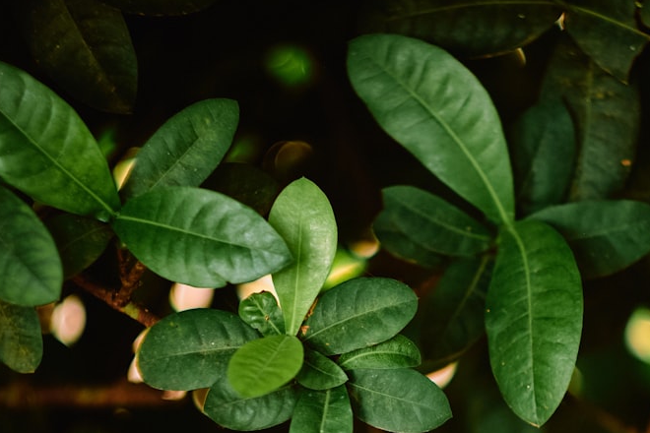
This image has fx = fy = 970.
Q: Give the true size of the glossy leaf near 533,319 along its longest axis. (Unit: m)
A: 0.083 m
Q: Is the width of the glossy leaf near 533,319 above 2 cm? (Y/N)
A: Y
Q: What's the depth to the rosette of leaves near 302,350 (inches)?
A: 14.5 in
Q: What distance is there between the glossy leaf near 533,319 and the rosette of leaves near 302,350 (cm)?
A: 9.5 cm
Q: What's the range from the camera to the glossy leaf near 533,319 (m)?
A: 0.395 m
